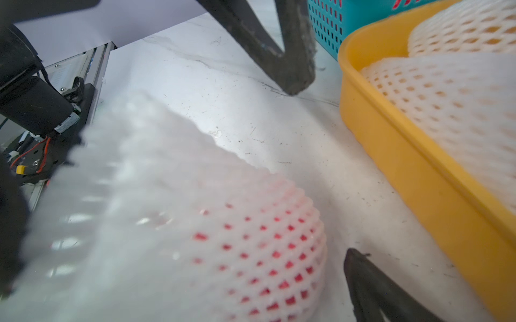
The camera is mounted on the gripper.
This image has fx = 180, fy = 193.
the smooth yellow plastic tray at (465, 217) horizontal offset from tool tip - right 0.102 metres
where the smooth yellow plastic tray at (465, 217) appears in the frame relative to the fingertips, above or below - above
